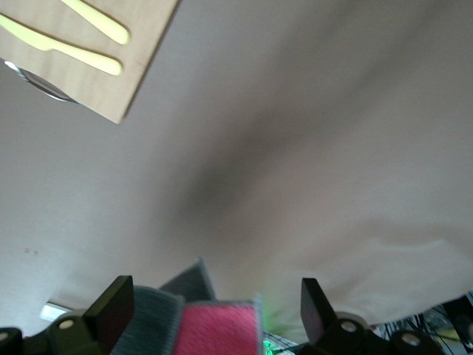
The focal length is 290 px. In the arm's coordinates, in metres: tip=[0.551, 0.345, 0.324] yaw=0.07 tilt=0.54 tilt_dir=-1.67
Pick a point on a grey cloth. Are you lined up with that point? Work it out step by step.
Grey cloth: pixel (150, 333)
Going straight down, the gripper lands at: (249, 87)
Error right in the picture: about -0.045 m
Error up in the picture: about -0.042 m
Picture right, in the arm's axes = (cos(yaw), sin(yaw)) = (cos(0.07), sin(0.07)) = (0.998, 0.070)
Picture up, in the arm's axes = (-sin(yaw), cos(yaw)) = (-0.070, 0.998)
Move = error right * picture right + error up * picture up = -0.045 * (0.998, 0.070) + (-0.042) * (-0.070, 0.998) = (-0.042, -0.045) m
Target = tip + move = (0.551, 0.345) + (-0.042, -0.045) = (0.509, 0.300) m
Distance to move = sqrt((-0.042)^2 + (-0.045)^2) = 0.062 m
Lined up (within 0.02 m)? 0.062 >= 0.02, so no
